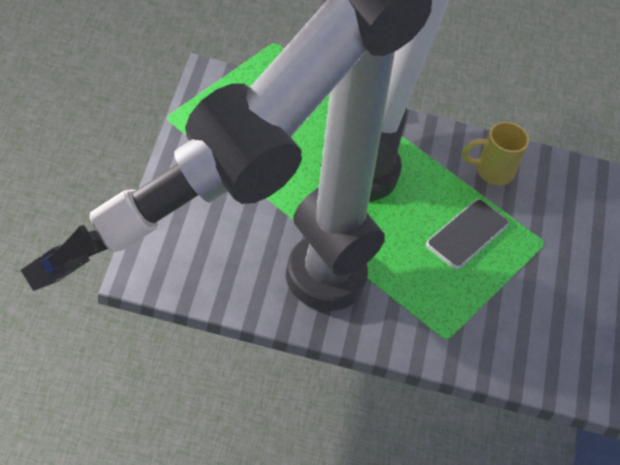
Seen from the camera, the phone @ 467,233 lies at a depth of 208 centimeters.
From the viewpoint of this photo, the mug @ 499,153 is 211 centimeters away.
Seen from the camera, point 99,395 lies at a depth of 255 centimeters.
